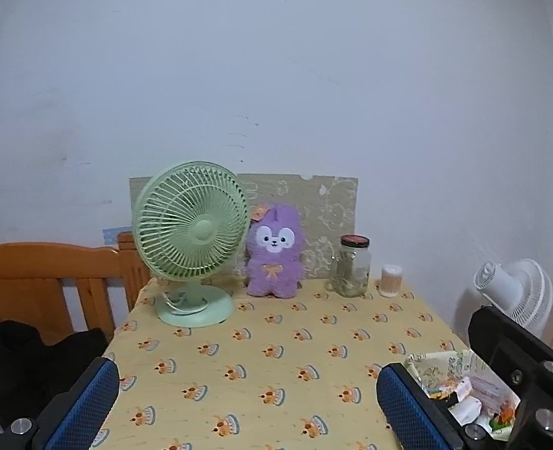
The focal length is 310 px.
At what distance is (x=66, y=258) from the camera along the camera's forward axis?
2.427ft

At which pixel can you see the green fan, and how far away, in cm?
[191,235], 50.7 cm

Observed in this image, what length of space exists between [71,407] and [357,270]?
72.2 cm

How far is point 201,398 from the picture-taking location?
0.394 meters

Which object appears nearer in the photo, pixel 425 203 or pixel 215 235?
pixel 215 235

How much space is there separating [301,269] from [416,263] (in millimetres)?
391

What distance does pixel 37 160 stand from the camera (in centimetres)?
69.8

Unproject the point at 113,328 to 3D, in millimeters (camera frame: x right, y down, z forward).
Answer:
(-496, 305, 816)

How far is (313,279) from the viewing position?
0.851 metres

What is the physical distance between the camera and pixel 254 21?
693mm

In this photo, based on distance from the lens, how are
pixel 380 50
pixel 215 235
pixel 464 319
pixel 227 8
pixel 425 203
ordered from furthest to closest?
pixel 464 319 → pixel 425 203 → pixel 380 50 → pixel 227 8 → pixel 215 235

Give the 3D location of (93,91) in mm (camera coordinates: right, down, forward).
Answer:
(-475, -382, 683)

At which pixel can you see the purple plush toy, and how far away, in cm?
(273, 253), 72.5 cm

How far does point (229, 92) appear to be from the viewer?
73.1cm

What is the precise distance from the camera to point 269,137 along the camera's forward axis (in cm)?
76.8

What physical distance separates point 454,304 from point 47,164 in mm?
1366

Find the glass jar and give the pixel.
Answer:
[353,266]

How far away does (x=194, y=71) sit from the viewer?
2.326 feet

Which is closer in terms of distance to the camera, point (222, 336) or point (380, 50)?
point (222, 336)

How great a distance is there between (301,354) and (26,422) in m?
0.506
